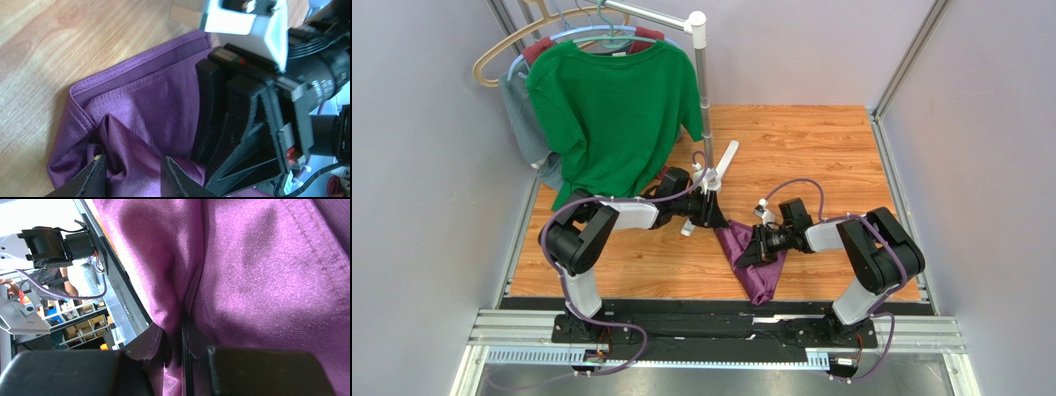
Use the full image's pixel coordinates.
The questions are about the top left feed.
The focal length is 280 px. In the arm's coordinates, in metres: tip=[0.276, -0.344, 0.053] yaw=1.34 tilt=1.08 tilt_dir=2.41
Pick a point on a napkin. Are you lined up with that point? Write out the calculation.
Napkin: pixel (146, 107)
Where the gripper would land, going straight down: (86, 157)
Gap right in the image: about 0.054 m
Gap up in the image: about 0.036 m
Image right, in the arm's axes = (cos(yaw), sin(yaw)) = (cos(1.34), sin(1.34)) = (0.229, 0.973)
Image up, in the arm's axes = (-sin(yaw), cos(yaw)) = (-0.973, 0.229)
Move = gap right * image right + gap up * image up = 0.054 * (0.229, 0.973) + 0.036 * (-0.973, 0.229) = (-0.023, 0.061) m
Target = tip + move = (0.276, -0.344) + (-0.023, 0.061) = (0.253, -0.283) m
Length of the move = sqrt((-0.023)^2 + 0.061^2) = 0.065 m
Lined up (within 0.02 m)? 0.065 >= 0.02, so no
